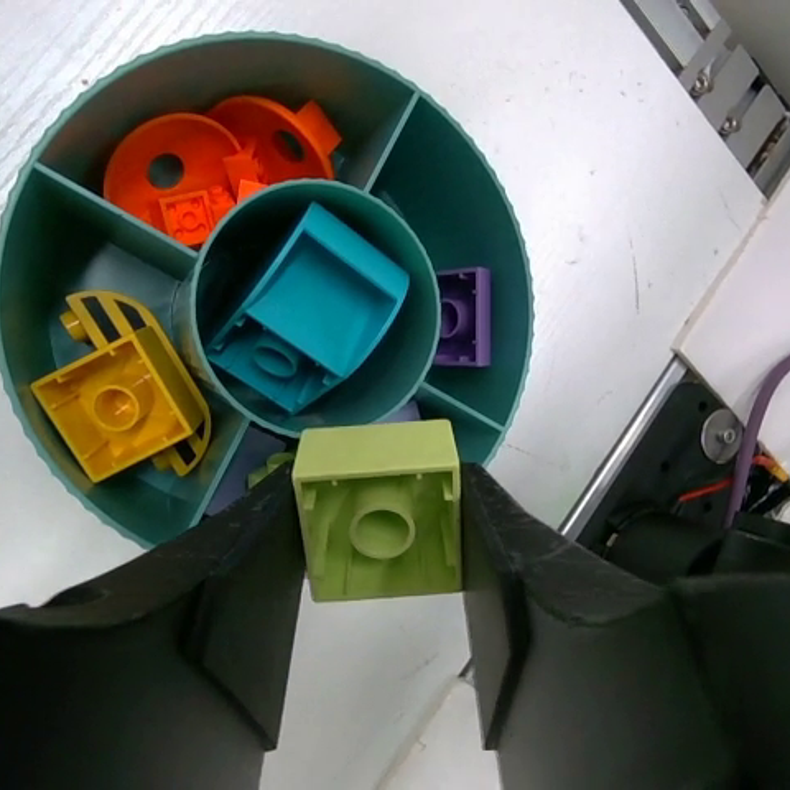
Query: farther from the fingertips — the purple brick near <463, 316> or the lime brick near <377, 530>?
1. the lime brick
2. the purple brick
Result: 2
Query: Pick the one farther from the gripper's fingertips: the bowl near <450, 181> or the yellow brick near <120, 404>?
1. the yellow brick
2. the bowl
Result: 2
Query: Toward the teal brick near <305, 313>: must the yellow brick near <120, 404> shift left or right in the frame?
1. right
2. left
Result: 1
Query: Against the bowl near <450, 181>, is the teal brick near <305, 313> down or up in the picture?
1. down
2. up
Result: 1
